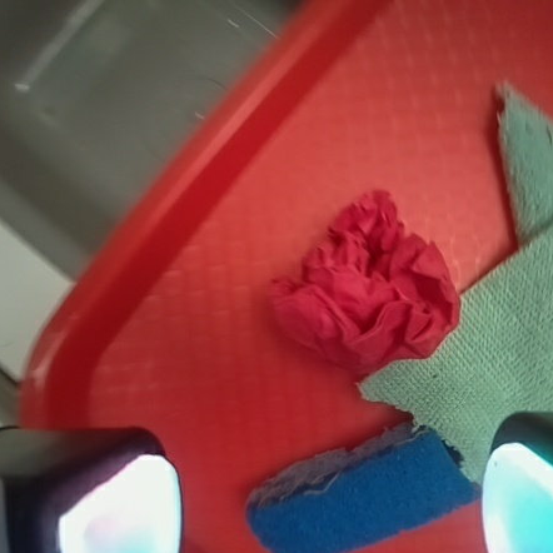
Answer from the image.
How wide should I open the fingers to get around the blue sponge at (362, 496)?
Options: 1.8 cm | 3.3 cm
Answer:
3.3 cm
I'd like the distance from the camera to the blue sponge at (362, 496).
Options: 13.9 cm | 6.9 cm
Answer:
13.9 cm
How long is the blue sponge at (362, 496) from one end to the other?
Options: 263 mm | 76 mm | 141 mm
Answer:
76 mm
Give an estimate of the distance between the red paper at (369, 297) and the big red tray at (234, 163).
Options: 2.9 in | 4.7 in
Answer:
2.9 in
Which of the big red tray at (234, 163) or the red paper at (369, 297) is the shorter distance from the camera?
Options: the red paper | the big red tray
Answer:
the red paper
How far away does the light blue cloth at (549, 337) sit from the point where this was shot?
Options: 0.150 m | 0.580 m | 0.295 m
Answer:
0.150 m
